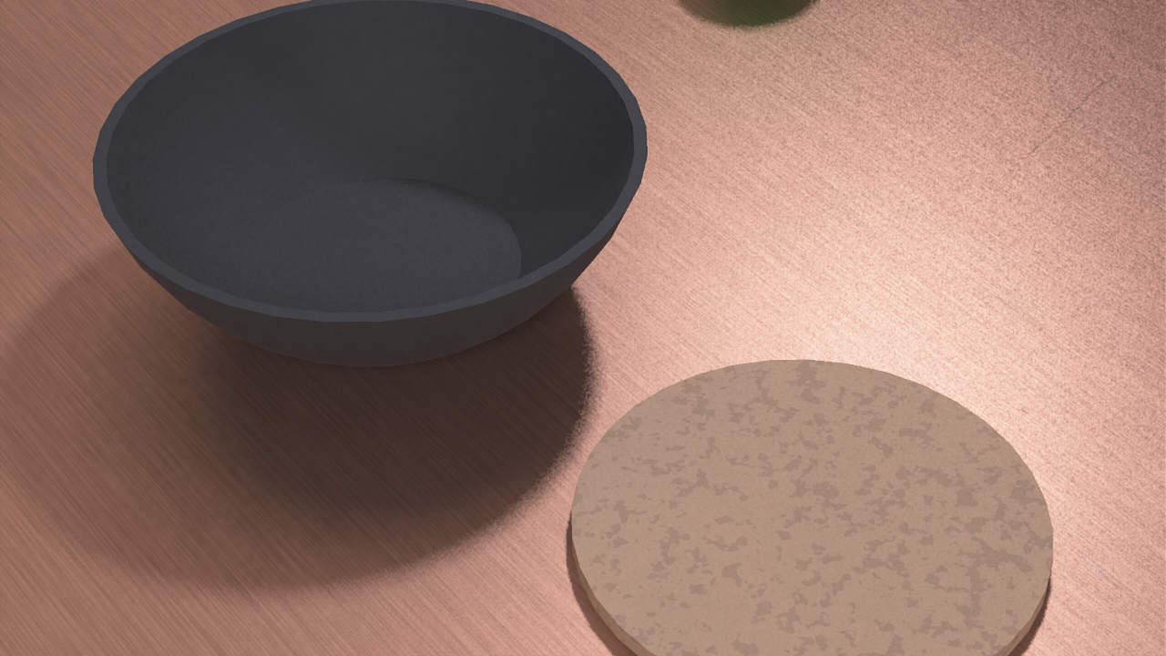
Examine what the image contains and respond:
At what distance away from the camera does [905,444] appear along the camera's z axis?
1.571 ft

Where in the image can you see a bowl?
(371, 175)

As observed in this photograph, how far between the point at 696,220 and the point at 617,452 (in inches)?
3.43

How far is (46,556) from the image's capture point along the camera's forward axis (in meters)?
0.460

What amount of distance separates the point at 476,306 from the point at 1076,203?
169mm

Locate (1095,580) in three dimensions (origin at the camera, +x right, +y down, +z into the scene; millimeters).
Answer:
(103, 51, 454)

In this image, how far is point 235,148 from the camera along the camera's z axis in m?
0.539

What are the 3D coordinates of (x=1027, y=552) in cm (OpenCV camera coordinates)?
(9.0, 4.5, 45.5)

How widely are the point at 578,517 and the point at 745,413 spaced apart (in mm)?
48

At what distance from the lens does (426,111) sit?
551 millimetres

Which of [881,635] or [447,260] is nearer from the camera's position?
[881,635]

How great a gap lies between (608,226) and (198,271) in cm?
9.8

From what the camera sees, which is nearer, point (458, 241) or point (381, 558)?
point (381, 558)

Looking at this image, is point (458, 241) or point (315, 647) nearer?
point (315, 647)

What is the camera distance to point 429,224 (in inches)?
21.11

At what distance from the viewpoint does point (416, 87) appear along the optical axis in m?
0.551

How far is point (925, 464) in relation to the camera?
474mm

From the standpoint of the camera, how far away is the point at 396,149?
55.1cm
